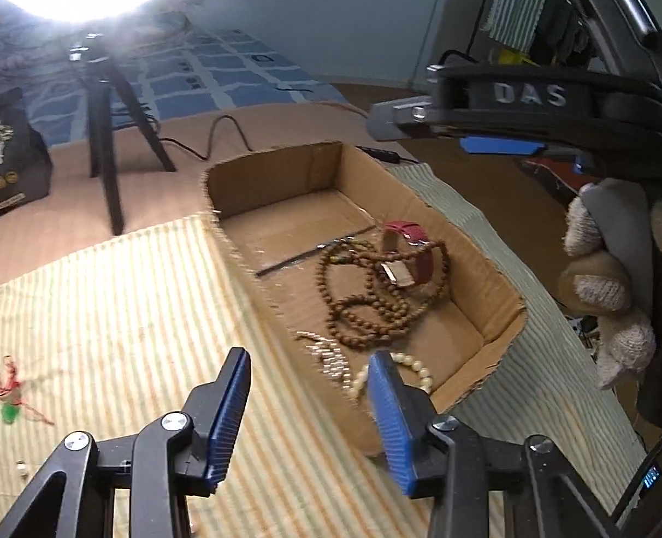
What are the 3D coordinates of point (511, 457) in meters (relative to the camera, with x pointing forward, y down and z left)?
(0.067, 0.048, -0.047)

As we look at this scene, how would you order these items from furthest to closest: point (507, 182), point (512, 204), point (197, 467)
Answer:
point (507, 182), point (512, 204), point (197, 467)

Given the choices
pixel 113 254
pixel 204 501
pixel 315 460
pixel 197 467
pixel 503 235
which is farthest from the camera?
pixel 503 235

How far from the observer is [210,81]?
2.085 feet

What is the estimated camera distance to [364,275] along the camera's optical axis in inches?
11.92

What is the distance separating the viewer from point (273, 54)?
0.88 m

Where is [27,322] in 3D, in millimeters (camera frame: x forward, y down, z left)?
(197, 45, 257)

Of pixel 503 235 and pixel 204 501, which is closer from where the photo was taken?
pixel 204 501

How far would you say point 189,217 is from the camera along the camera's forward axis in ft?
1.03

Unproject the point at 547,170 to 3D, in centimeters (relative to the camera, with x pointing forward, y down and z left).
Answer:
(132.5, -47.1, -104.5)

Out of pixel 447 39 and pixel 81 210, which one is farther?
pixel 447 39

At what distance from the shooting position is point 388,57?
5.516ft

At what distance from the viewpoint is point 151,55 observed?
759 mm

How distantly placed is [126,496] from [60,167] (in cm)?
42.5

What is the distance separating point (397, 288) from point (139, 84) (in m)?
0.73

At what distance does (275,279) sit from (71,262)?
19.7 centimetres

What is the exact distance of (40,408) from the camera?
0.16 meters

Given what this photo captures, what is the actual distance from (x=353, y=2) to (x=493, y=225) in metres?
1.32

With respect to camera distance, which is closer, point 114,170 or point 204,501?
point 204,501

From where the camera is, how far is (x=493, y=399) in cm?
24.6

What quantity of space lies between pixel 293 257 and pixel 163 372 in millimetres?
148

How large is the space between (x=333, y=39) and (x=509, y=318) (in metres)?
1.75

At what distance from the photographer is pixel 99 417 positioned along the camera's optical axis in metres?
0.17
